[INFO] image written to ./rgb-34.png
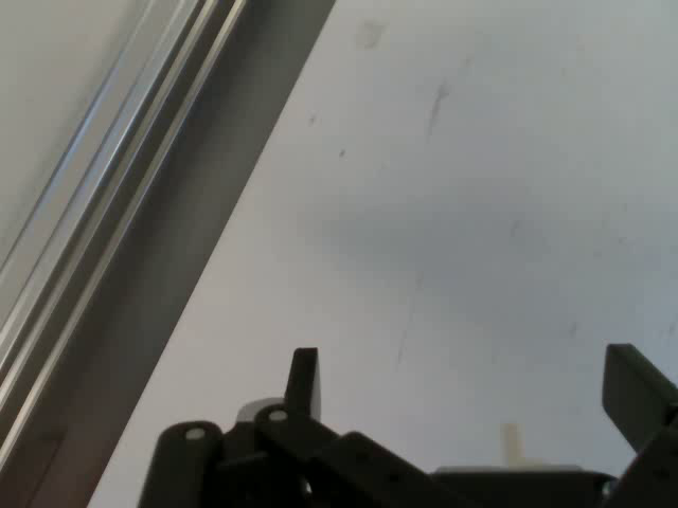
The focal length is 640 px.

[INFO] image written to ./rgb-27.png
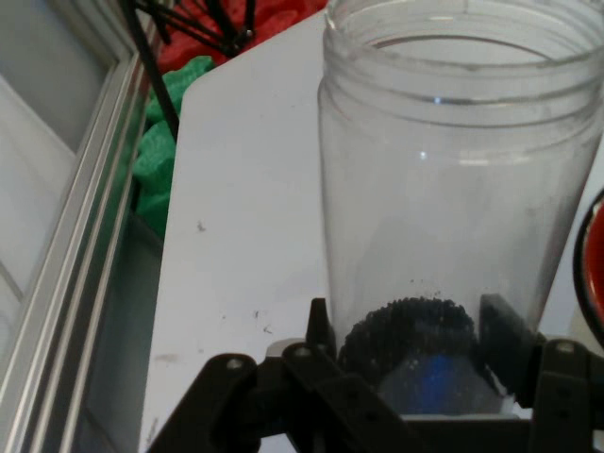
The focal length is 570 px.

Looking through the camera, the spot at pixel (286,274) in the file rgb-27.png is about 0.415 meters away.
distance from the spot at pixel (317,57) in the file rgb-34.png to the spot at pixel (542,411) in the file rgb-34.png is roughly 0.279 meters
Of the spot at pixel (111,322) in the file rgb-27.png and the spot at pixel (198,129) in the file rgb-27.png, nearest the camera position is the spot at pixel (198,129) in the file rgb-27.png.
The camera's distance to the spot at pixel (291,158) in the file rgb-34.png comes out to 0.436 meters.
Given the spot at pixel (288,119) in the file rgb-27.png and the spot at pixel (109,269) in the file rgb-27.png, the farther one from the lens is the spot at pixel (109,269) in the file rgb-27.png.
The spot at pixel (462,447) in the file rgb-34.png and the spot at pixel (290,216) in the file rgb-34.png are 0.180 meters apart.
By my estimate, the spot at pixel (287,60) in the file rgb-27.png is 0.653 meters from the camera.
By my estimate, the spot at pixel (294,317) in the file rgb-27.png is 0.383 meters from the camera.
